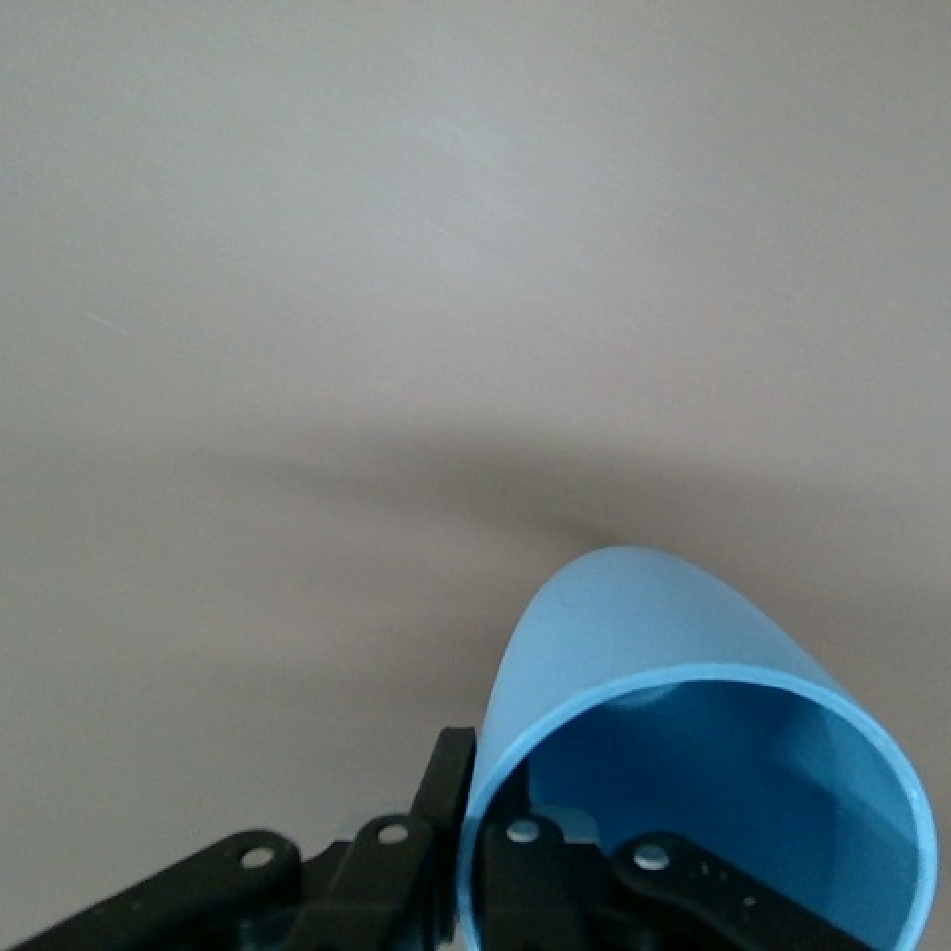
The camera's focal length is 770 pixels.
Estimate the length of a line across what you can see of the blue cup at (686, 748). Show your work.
Physical size: about 7.0 cm
Edges: (480, 748), (898, 748)
Size in the image = 898 - 480 = 418 px
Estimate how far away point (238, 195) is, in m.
0.28
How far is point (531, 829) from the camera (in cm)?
11.9
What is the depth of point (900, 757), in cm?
12.6
